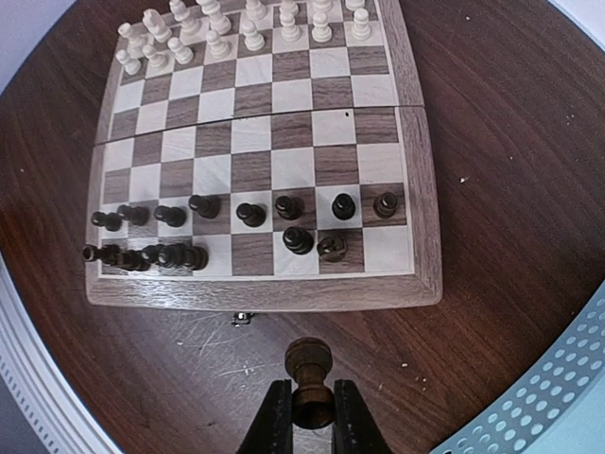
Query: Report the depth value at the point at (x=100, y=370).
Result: 247 mm.
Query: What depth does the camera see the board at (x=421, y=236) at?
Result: 208 mm.
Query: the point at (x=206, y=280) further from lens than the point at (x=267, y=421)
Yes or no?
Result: Yes.
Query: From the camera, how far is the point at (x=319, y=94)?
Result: 229 mm.
